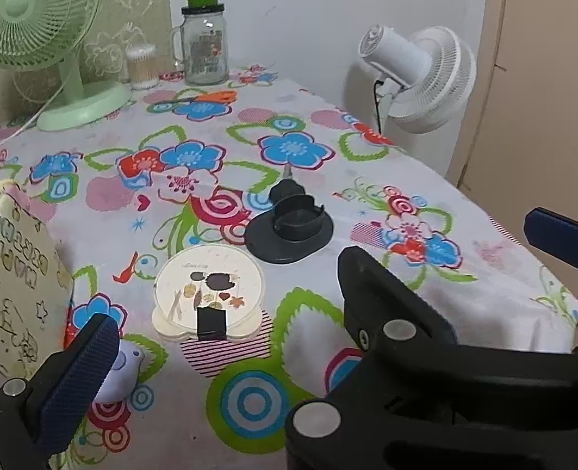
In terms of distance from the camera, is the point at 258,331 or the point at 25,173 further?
the point at 25,173

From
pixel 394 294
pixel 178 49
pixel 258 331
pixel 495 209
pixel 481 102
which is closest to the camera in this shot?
pixel 394 294

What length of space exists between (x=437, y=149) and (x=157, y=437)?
4.365ft

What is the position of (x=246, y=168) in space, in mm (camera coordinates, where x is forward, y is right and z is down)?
(323, -42, -65)

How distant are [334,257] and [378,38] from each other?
589 millimetres

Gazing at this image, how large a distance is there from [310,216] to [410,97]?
1.961 ft

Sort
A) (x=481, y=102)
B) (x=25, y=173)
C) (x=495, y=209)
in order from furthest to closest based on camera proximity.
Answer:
(x=495, y=209) > (x=481, y=102) > (x=25, y=173)

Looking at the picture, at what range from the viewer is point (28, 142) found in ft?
1.222

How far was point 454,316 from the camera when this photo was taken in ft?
0.678

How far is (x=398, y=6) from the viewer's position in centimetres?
72.7

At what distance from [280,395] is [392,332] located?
12.6 cm

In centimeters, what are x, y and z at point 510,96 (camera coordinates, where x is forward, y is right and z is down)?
(90.4, 78.6, -46.4)

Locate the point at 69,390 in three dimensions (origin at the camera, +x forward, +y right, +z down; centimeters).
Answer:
(7.1, -6.0, 4.5)

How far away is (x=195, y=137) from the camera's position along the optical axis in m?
0.371

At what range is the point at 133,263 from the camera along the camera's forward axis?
0.748 ft

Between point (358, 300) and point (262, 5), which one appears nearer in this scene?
point (358, 300)

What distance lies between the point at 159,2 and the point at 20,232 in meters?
0.566

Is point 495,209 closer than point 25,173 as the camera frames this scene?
No

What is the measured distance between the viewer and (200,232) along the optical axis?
25.6 cm

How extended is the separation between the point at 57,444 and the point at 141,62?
584 mm

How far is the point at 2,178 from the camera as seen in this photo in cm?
30.2

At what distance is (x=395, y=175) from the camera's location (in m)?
0.329

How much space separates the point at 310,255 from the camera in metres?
0.244
